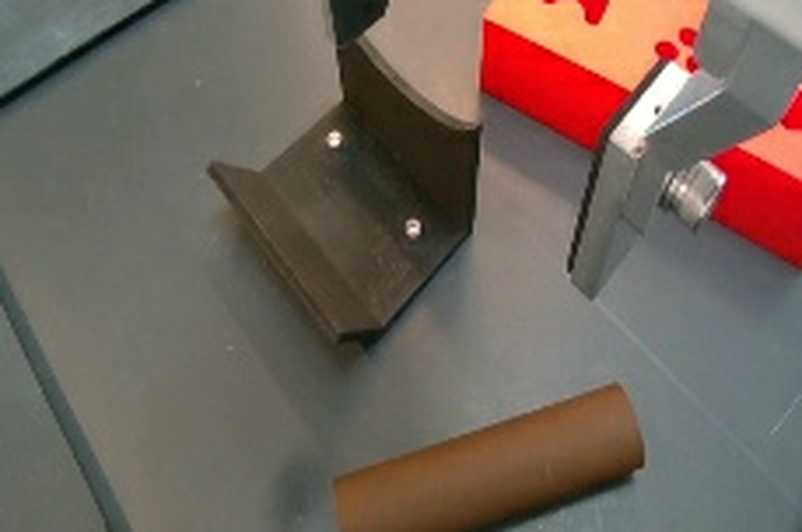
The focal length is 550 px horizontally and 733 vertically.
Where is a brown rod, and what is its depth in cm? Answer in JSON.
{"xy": [397, 509], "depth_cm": 25.0}
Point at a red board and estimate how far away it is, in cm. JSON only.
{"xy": [583, 15], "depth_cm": 35.9}
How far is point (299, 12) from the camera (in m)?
0.434
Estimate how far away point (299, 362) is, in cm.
30.6
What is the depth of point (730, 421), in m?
0.293
